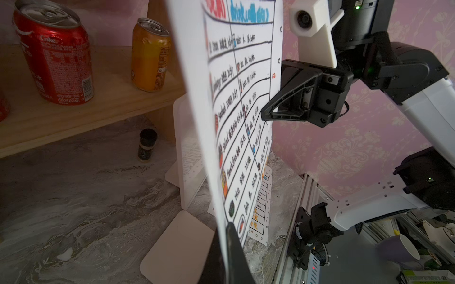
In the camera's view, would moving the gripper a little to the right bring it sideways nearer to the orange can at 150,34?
No
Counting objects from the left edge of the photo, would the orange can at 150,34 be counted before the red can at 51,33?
No
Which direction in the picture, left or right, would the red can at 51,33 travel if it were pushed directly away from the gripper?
Left
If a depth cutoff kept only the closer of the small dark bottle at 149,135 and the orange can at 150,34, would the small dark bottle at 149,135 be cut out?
Yes
